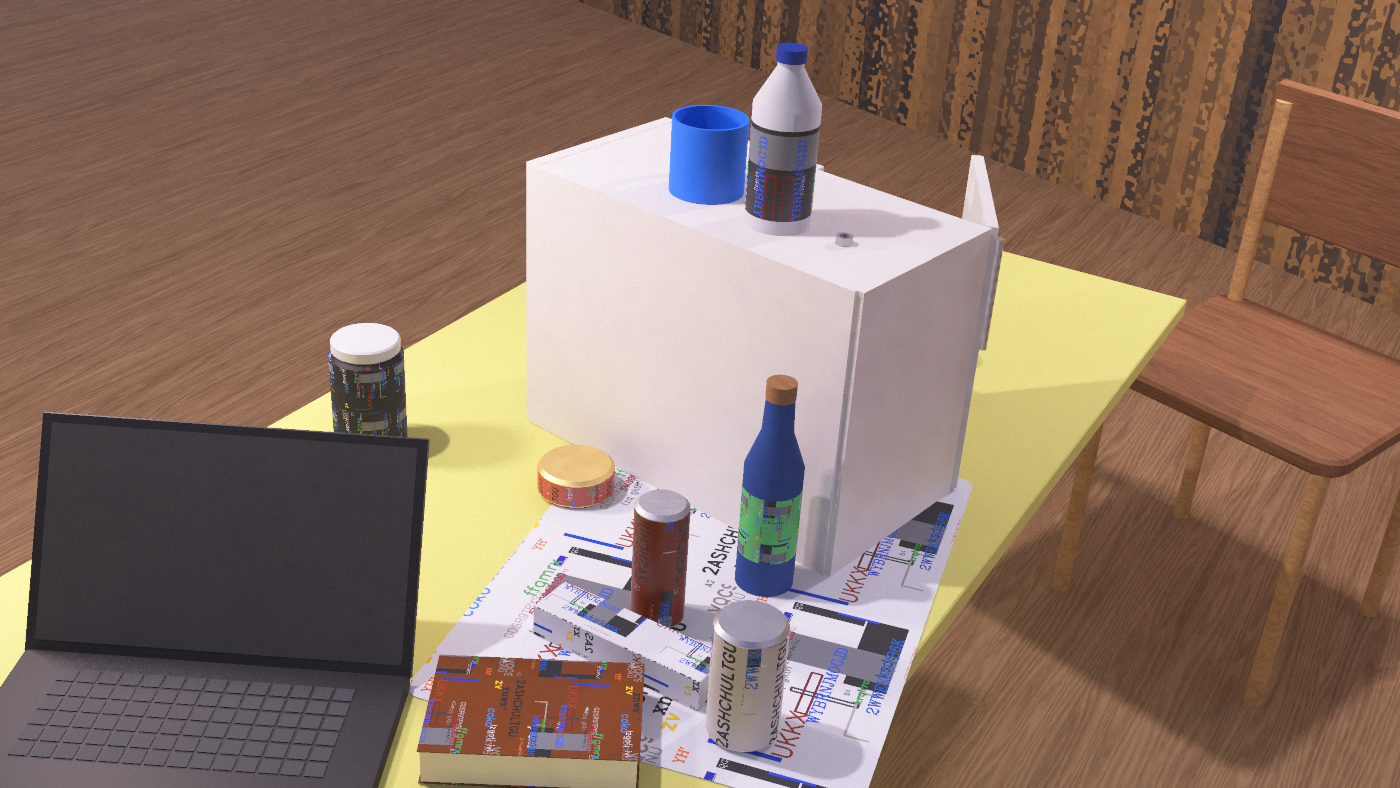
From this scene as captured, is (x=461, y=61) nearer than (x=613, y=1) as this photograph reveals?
Yes

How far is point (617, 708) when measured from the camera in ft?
4.310

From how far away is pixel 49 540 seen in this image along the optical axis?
1.376 metres

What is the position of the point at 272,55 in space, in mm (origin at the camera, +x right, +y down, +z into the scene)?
(-1436, -1137, 5080)

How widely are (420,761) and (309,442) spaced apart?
311mm

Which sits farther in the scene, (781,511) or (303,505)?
(781,511)

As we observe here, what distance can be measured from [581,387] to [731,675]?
0.525 metres

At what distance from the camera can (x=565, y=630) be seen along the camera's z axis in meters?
1.425

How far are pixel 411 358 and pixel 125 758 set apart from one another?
0.762 m

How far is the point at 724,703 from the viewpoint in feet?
4.272

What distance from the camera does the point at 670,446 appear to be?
5.421 feet

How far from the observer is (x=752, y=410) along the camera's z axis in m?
1.550

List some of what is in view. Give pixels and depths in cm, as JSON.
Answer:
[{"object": "laptop", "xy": [215, 606], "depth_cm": 137.3}, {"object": "bottle", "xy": [771, 497], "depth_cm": 146.8}]

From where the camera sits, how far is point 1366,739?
7.734ft

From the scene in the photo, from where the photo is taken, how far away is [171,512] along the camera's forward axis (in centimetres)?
137.5

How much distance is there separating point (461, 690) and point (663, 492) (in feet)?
0.874

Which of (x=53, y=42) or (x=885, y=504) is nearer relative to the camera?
(x=885, y=504)

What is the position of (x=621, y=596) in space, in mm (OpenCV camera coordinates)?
(-79, 203, 1513)
